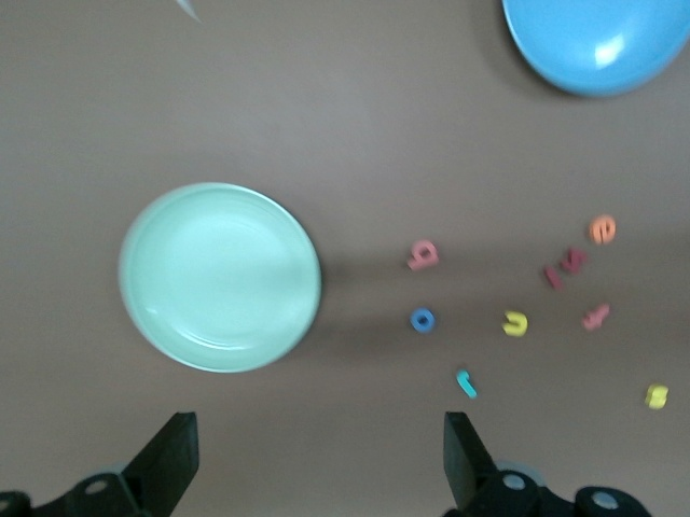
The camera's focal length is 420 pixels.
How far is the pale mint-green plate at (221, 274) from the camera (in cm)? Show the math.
Actual size ≈ 20.1 cm
Edges: (120, 277), (319, 277)
Size in the image = 319 - 120 = 199 px
Distance from the camera = focal length × actual size / size in the image = 420 × 20.1 / 199 = 42.4 cm
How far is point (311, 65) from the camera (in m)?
0.42
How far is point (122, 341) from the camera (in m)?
0.46
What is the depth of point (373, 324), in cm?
46.8
